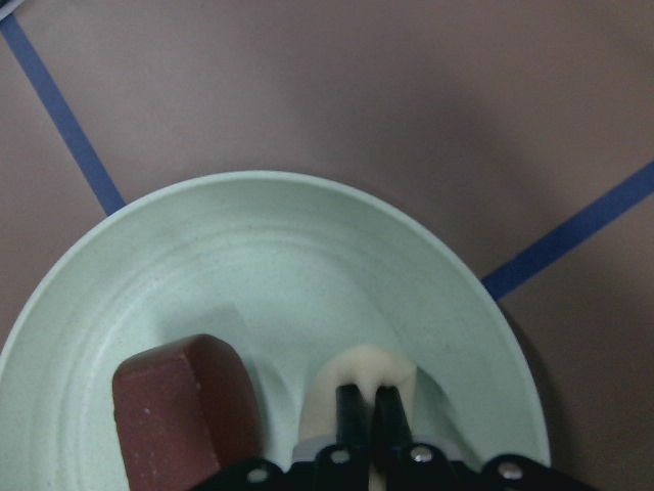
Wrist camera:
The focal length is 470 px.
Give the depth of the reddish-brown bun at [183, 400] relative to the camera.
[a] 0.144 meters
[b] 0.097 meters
[a]
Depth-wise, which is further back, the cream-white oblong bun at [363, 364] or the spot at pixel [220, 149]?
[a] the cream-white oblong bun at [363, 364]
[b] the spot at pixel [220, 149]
[b]
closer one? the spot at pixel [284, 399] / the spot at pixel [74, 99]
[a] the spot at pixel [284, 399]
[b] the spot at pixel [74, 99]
[a]
